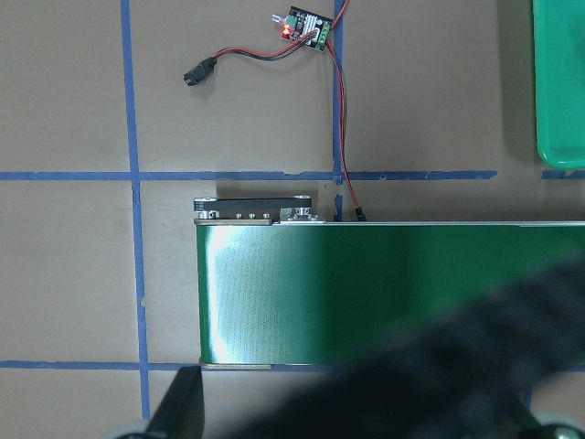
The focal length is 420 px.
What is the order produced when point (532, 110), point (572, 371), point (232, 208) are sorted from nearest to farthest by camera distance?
point (232, 208) < point (532, 110) < point (572, 371)

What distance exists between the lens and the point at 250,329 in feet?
1.468

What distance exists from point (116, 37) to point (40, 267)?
289 millimetres

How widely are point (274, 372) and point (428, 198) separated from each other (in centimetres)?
28.3

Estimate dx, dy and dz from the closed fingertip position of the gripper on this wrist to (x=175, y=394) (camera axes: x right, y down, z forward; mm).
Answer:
(-48, -6, -35)

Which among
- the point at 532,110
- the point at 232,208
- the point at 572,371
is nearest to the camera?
the point at 232,208

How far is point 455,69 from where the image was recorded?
48.0 cm

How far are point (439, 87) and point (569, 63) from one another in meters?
0.146

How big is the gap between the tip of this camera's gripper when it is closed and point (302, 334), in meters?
0.293

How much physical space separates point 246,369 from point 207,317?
0.395 feet

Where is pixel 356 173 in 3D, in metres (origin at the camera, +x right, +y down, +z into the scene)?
(0.071, -0.056, 0.496)

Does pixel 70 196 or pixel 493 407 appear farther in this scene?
pixel 70 196

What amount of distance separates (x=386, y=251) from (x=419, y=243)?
0.112ft

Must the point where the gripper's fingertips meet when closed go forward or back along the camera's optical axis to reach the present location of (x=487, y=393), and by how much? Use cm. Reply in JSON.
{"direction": "back", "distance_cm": 3.7}

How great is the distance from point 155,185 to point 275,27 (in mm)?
228

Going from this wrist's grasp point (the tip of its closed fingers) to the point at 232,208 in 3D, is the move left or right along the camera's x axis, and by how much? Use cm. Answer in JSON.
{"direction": "left", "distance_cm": 7.7}

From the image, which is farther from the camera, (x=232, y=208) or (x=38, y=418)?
(x=38, y=418)

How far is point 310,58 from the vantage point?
0.481m

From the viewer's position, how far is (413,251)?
43.4 centimetres

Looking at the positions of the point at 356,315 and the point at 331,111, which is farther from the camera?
the point at 331,111

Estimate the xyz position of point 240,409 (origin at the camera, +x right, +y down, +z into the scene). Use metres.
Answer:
(-0.068, 0.238, 0.536)

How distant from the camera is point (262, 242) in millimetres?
436

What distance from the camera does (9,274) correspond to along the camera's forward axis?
520 mm

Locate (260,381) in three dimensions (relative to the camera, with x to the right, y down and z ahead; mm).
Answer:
(-43, 201, 530)

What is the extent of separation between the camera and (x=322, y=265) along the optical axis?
0.438 metres

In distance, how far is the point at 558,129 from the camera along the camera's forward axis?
1.582 ft

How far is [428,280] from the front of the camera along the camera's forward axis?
43.7 cm
